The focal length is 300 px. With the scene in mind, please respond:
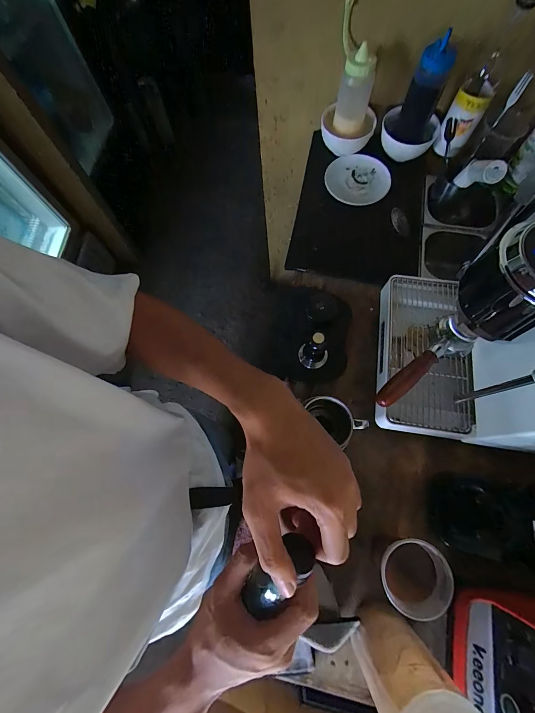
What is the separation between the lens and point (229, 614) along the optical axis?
0.809 ft

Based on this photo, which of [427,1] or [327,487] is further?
[427,1]

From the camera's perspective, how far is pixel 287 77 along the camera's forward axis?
76.1 cm

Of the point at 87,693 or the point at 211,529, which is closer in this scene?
the point at 87,693

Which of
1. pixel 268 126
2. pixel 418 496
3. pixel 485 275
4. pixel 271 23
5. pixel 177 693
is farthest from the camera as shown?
pixel 268 126

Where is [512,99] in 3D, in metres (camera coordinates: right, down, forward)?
(0.506, -0.531, 0.623)

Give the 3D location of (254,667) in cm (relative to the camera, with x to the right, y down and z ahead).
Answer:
(-1.0, 24.0, 23.2)

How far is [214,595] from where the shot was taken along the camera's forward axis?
0.255 m

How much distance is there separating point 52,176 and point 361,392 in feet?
3.938

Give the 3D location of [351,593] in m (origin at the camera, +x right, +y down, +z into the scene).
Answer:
(0.132, 0.373, 0.474)

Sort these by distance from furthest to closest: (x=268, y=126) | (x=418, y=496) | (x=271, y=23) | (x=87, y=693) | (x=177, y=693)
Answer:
(x=268, y=126), (x=271, y=23), (x=418, y=496), (x=177, y=693), (x=87, y=693)

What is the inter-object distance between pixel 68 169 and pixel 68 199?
103mm

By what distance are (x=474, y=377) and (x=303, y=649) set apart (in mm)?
500

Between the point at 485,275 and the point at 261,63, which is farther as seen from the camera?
the point at 261,63

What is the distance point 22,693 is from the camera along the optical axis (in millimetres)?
174

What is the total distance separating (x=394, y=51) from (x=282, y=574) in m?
1.016

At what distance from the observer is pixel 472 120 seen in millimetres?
669

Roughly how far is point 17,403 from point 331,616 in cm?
49.6

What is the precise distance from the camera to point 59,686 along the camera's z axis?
19.2cm

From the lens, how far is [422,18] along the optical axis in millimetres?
631

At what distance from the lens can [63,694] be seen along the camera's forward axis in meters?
0.193

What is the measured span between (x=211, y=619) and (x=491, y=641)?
379mm

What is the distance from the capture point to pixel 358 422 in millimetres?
433
